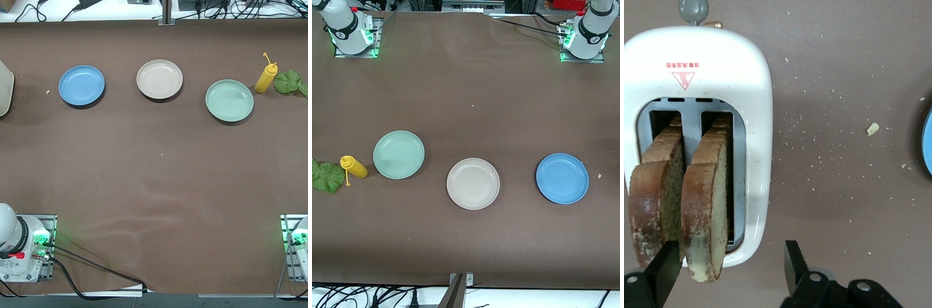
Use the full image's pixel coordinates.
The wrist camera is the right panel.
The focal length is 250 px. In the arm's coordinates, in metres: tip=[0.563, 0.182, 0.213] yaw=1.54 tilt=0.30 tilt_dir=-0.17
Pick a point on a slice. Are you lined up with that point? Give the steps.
Slice: at (706, 211)
Where the gripper would land: (738, 201)
Offset right in the picture ≈ -0.013 m
Offset up in the picture ≈ 0.033 m (measured parallel to the ground, though from here the point appears below the landing spot)
Picture right, in the arm's axes = (cos(yaw), sin(yaw)) = (cos(1.54), sin(1.54)) = (0.031, 1.000)
Picture up, in the arm's axes = (-sin(yaw), cos(yaw)) = (-1.000, 0.031)
Move = offset right × picture right + offset up × picture up = -0.013 × (0.031, 1.000) + 0.033 × (-1.000, 0.031) = (-0.033, -0.012) m
New position = tip + move = (0.563, 0.182) + (-0.033, -0.012) = (0.530, 0.170) m
Length of the move = √((-0.033)² + (-0.012)²) = 0.035 m
Lined up (within 0.02 m)? 0.035 ≥ 0.02, so no
